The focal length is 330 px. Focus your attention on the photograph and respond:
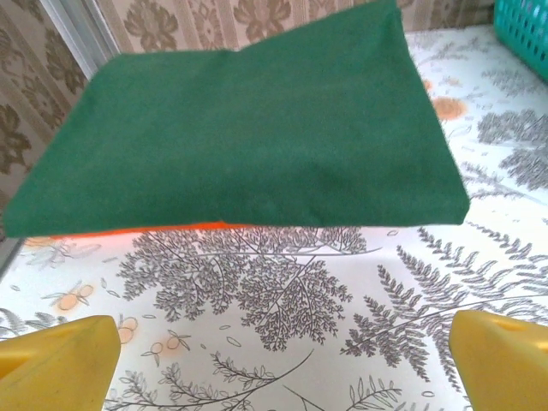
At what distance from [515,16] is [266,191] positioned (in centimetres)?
29.7

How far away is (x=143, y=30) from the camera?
16.47 inches

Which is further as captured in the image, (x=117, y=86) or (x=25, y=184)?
(x=117, y=86)

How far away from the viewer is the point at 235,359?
0.169m

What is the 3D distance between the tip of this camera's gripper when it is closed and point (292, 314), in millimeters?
90

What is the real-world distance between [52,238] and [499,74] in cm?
39.2

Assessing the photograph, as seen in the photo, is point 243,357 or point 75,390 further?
point 243,357

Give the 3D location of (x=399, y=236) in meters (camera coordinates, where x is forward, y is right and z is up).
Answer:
(0.203, 0.075, -0.019)

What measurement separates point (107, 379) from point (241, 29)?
0.417 meters

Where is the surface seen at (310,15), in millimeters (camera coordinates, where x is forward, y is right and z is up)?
(394, 40, 226)

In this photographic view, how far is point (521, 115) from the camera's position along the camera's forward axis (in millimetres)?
258

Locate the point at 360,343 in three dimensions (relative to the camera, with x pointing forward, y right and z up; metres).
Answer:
(0.166, 0.042, -0.069)

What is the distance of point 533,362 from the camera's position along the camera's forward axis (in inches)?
2.52

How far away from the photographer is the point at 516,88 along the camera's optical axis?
27.9 cm

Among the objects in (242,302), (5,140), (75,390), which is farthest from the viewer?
(5,140)

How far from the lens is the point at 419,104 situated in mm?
217

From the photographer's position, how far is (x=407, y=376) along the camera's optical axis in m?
0.154

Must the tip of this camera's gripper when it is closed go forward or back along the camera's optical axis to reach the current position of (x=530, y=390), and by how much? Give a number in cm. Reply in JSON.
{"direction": "back", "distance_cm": 2.9}

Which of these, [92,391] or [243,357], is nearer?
[92,391]

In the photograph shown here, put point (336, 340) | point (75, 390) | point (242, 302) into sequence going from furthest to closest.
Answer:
point (242, 302)
point (336, 340)
point (75, 390)

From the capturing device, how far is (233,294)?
193mm

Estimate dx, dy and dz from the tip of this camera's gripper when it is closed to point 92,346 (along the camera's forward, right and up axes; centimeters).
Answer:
(-1.2, -4.8, 0.0)

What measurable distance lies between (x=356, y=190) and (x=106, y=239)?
0.565 feet

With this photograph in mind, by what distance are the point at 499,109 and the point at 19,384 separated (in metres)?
0.325

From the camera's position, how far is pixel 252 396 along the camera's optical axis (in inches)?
6.20

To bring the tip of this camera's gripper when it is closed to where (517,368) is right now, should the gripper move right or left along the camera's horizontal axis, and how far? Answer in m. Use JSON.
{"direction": "right", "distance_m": 0.048}

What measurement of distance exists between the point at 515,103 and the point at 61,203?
343 millimetres
